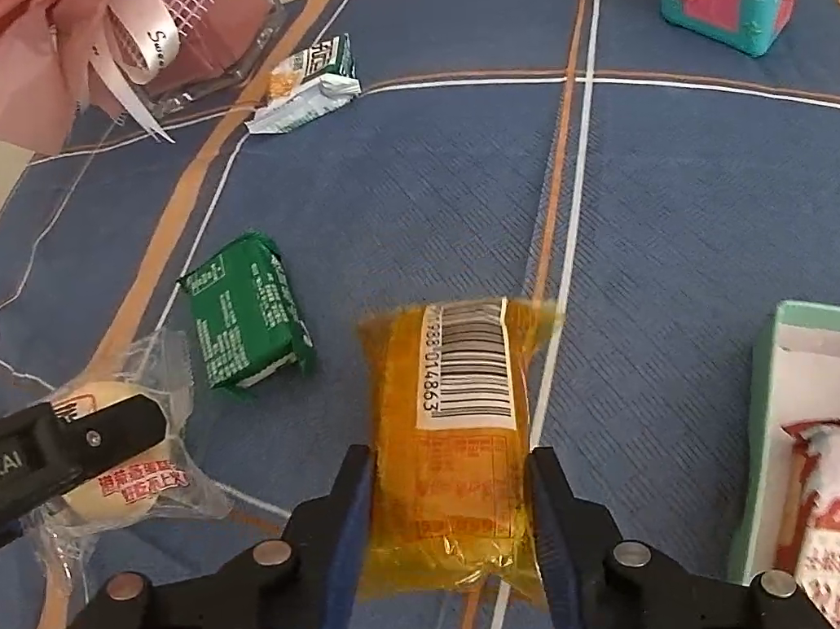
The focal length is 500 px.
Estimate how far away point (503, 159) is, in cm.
21.9
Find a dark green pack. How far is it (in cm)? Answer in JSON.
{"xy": [248, 316], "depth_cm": 19.1}
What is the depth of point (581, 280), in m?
0.186
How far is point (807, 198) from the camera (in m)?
0.171
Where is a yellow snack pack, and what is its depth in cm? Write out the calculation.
Location: (452, 446)
Edges: (372, 446), (529, 447)
Size in pixels = sqrt((529 - 372)**2 + (447 - 446)**2) = 157 px
Actual size ~ 3.9 cm
Distance from the camera = focal length * actual size / size in pixels = 500 * 3.9 / 157 = 12.4 cm
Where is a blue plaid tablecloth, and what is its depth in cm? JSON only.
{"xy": [721, 210], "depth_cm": 18.1}
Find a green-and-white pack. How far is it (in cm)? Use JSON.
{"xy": [305, 88], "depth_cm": 24.9}
